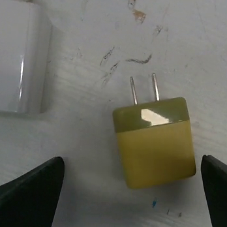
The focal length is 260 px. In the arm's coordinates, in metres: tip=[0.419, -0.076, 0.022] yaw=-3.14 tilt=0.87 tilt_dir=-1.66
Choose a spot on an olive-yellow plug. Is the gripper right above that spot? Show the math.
Olive-yellow plug: pixel (154, 145)
Spot straight below the gripper: (133, 161)
Gap right in the image: about 0.010 m
Gap up in the image: about 0.010 m
Image right, in the arm's axes = (cos(yaw), sin(yaw)) = (cos(-3.14), sin(-3.14)) = (-1.000, -0.002)
Image up, in the arm's axes = (-sin(yaw), cos(yaw)) = (0.002, -1.000)
Move = gap right * image right + gap up * image up = 0.010 * (-1.000, -0.002) + 0.010 * (0.002, -1.000) = (-0.010, -0.010) m
Target = tip + move = (0.419, -0.076) + (-0.010, -0.010) = (0.409, -0.086) m
Length of the move = sqrt((-0.010)^2 + (-0.010)^2) = 0.014 m
Lined up (within 0.02 m)? 0.014 < 0.02, so yes
